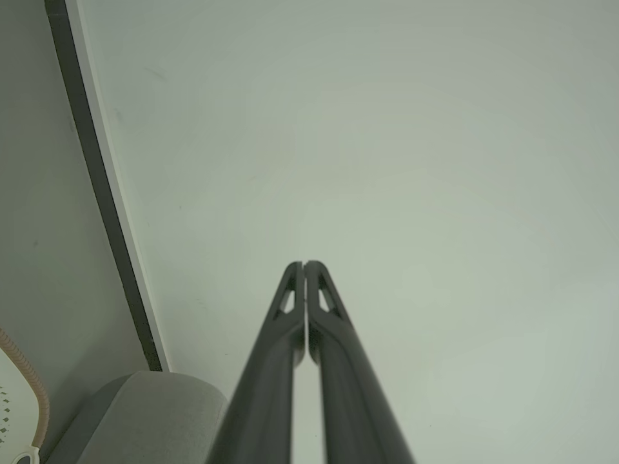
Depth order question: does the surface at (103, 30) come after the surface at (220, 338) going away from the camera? No.
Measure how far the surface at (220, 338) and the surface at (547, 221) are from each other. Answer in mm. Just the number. 890
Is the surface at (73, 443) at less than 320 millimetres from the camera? No.
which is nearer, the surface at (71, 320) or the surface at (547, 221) surface at (71, 320)
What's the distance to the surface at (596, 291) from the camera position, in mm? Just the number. 816
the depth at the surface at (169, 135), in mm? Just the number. 662
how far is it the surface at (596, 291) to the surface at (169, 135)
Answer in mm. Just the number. 1117
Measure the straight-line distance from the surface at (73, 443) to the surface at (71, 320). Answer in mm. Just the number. 240
